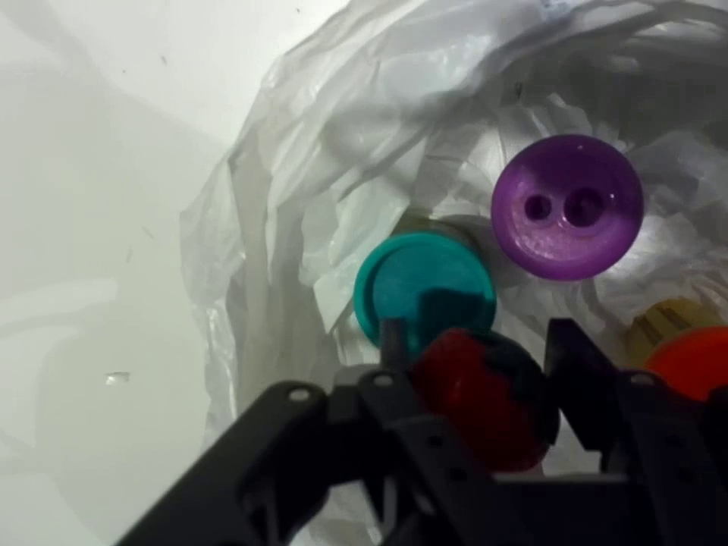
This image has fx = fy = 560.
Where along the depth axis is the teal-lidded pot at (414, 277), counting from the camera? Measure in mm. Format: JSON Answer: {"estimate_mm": 197}
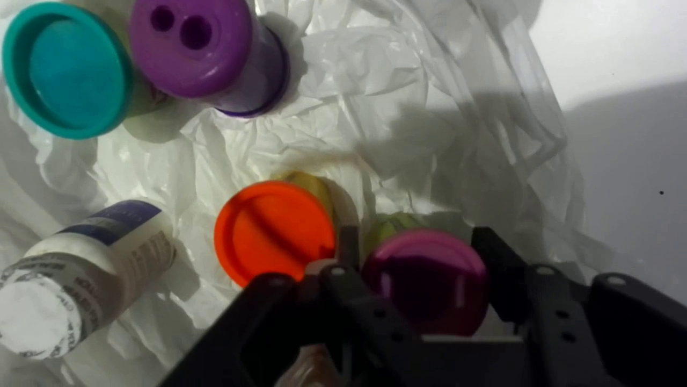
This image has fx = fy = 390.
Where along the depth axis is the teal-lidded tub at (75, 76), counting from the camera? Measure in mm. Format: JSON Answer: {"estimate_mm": 156}
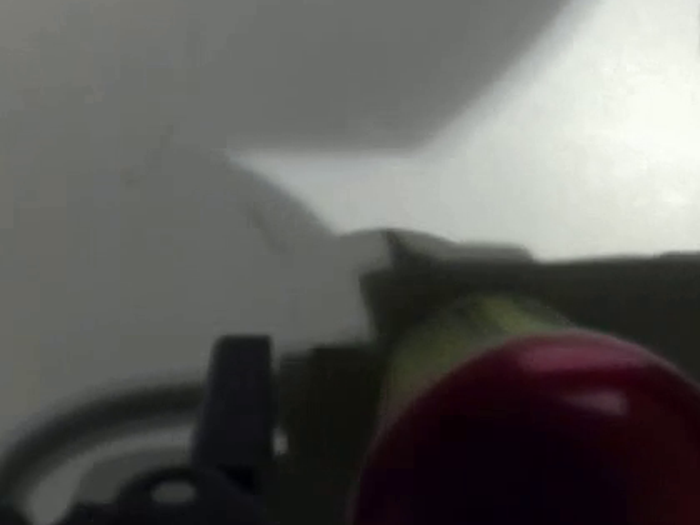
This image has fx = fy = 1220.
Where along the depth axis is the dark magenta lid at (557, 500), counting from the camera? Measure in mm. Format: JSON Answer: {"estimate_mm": 160}
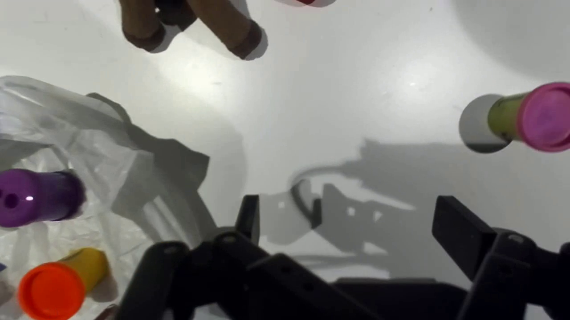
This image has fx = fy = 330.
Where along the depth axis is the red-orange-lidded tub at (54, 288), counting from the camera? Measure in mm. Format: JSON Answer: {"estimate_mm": 269}
